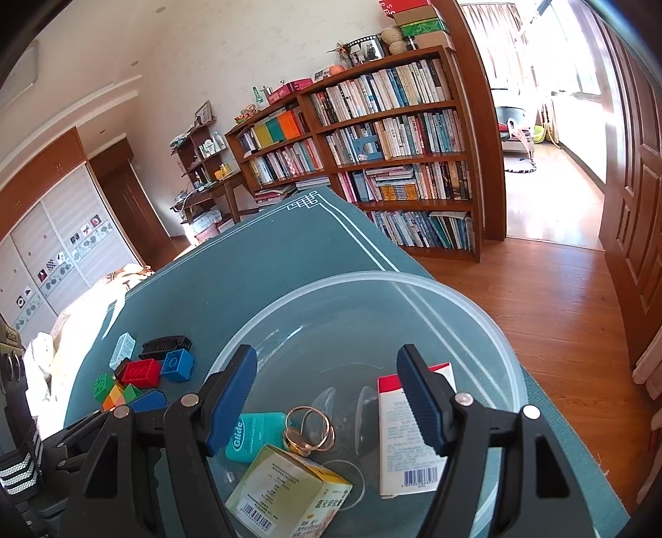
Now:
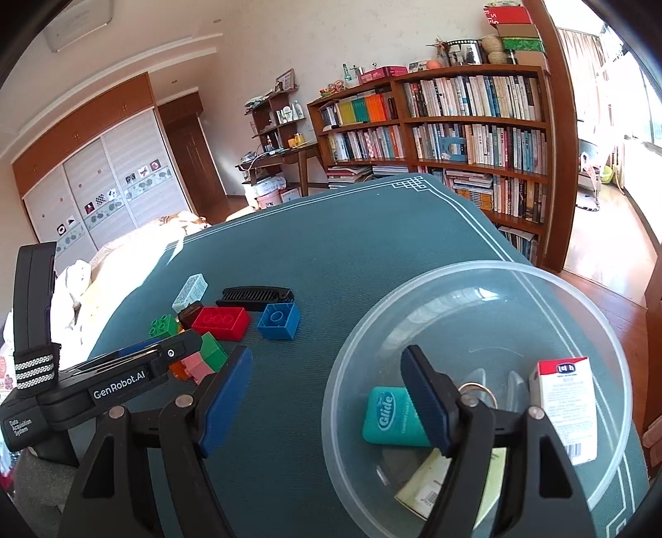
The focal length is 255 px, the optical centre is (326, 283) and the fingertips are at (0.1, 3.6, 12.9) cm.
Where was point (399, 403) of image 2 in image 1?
[248, 427]
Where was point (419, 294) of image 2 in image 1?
[276, 320]
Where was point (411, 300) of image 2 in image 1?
[268, 327]
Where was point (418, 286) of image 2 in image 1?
[273, 312]
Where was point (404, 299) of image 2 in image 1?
[261, 327]
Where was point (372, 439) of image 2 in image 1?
[231, 457]
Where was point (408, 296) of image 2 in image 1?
[264, 324]
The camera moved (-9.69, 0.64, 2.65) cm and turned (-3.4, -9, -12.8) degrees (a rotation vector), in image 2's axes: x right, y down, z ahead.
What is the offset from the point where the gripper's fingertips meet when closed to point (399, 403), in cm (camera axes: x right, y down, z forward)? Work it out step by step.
Match in image 1: (248, 427)
Lens distortion: too large to triangulate
Depth ~ 14.2 cm
Right of the camera ~ 4.6 cm
Down from the camera ~ 7.5 cm
From the fingertips = (right, down, depth) - fingertips = (4.6, 7.5, 14.2) - (0.1, 3.6, 12.9) = (4.5, 3.9, 1.3) cm
Would the fingertips close on that exact spot? no
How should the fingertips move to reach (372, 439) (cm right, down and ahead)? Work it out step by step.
Match in image 1: (231, 457)
Lens distortion: too large to triangulate
Depth ~ 13.3 cm
Right of the camera ~ 2.8 cm
Down from the camera ~ 9.6 cm
From the fingertips = (right, down, depth) - fingertips = (2.8, 9.6, 13.3) - (0.1, 3.6, 12.9) = (2.7, 6.0, 0.4) cm
Would the fingertips close on that exact spot? no
